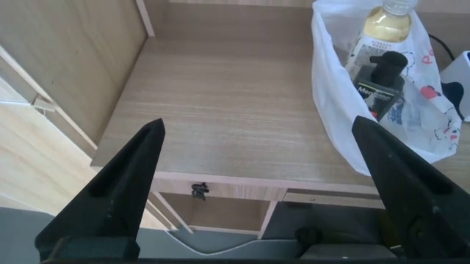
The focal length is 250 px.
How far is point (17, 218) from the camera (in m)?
1.039
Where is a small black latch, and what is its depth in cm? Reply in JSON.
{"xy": [200, 188], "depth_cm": 40.1}
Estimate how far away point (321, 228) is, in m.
0.992
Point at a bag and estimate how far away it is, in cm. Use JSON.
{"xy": [423, 121], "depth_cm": 38.1}
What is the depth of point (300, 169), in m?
0.365
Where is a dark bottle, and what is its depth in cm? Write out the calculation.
Location: (379, 81)
Edges: (364, 66), (400, 96)
Span in the image = √((400 − 364)² + (96 − 66)²) = 47 px
Real span ≈ 6.1 cm
Distance from the camera = focal length × real span / span in the image = 250 × 6.1 / 47 = 32.4 cm
